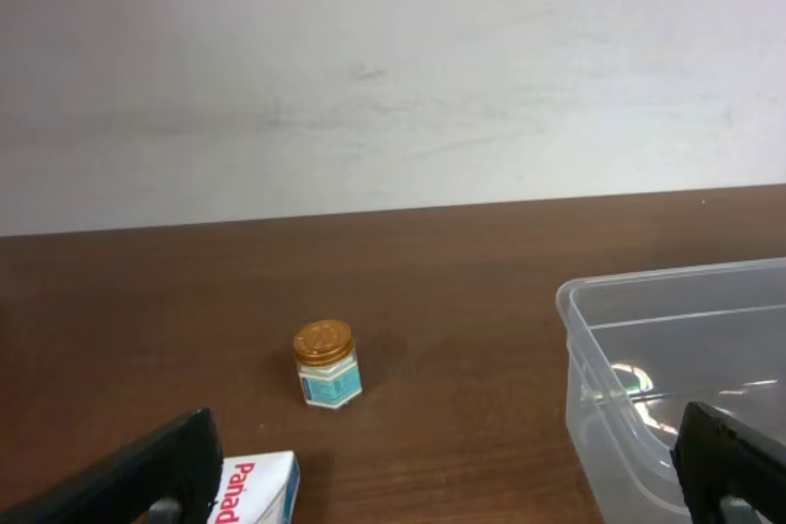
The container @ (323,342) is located twenty-three centimetres from the end effector's fingertips.
